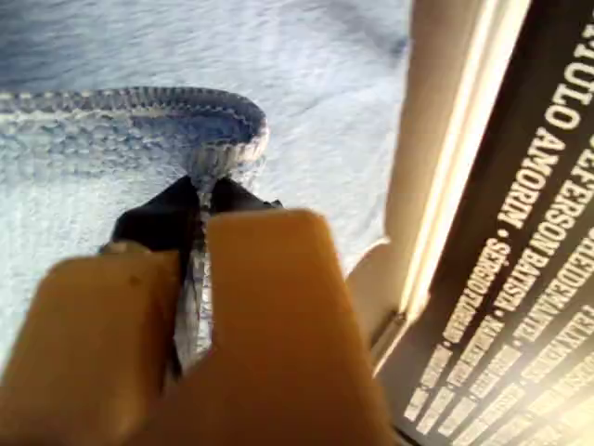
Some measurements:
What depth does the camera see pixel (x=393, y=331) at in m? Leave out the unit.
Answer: 0.734
